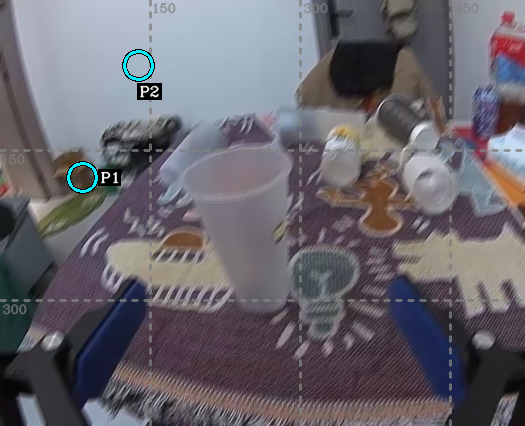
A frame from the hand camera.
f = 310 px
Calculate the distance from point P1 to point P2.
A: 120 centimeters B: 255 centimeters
A

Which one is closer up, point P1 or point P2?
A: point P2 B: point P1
A

